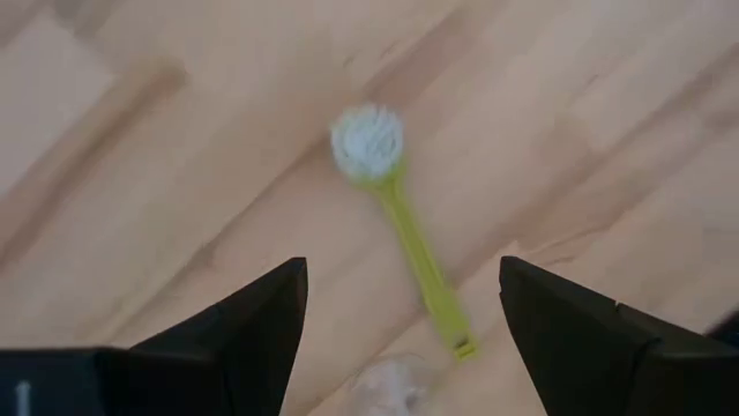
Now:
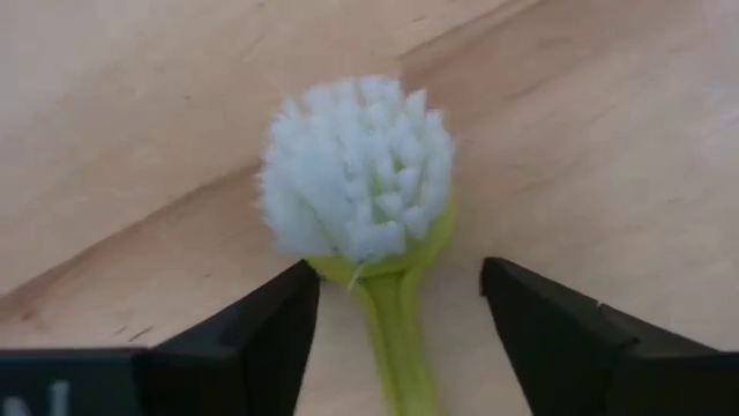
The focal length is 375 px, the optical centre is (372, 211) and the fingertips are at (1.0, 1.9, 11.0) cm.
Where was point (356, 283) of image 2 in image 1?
[375, 189]
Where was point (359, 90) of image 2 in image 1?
[363, 114]
